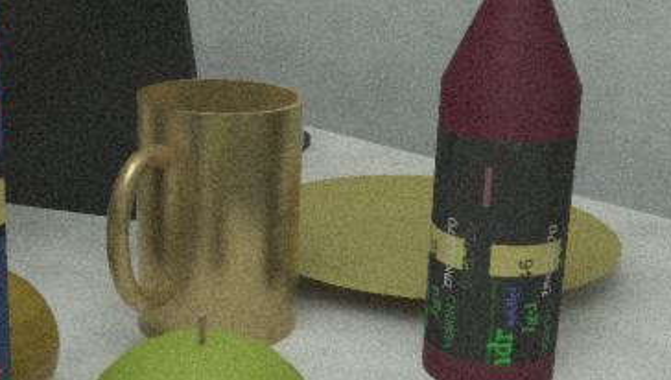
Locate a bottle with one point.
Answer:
(504, 185)

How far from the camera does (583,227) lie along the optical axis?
0.707 metres

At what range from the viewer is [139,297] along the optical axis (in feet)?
1.723

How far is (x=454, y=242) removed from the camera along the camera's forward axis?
1.678ft

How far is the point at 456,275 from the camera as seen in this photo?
514 millimetres

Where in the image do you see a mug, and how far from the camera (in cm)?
(211, 209), 53.0 cm

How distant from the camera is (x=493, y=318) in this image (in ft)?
1.679

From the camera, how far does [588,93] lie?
0.955 metres

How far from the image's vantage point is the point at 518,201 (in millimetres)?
496

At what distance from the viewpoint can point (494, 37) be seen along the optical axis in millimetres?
489
